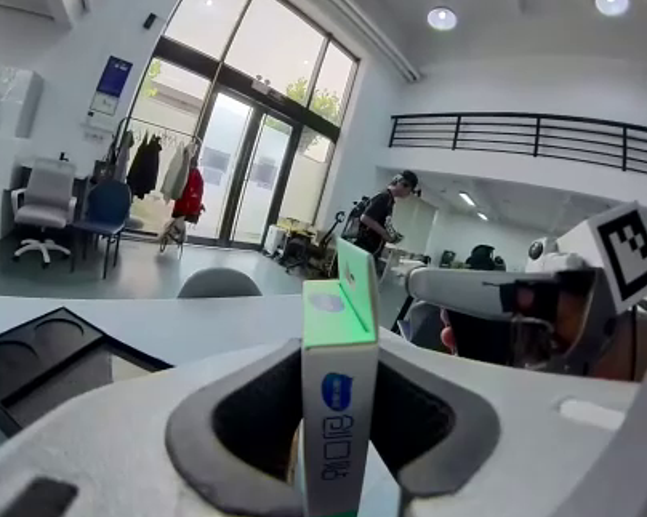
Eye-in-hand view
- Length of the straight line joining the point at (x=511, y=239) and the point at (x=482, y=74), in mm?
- 4309 millimeters.
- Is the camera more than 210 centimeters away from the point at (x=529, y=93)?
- Yep.
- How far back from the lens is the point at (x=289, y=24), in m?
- 3.024 meters.
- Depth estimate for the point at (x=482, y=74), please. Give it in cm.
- 352.3 centimeters.
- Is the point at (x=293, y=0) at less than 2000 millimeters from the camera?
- Nope.
